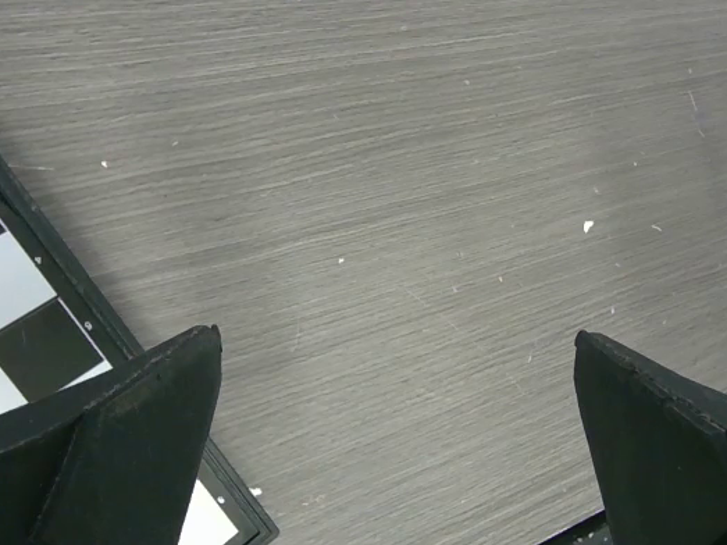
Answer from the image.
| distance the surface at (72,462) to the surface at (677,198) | 46 cm |
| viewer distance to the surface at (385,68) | 37 cm |
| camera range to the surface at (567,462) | 39 cm |
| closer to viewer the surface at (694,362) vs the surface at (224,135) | the surface at (224,135) |
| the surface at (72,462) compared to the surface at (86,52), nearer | the surface at (72,462) |
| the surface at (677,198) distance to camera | 44 cm |
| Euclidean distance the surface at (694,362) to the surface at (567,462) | 14 cm |
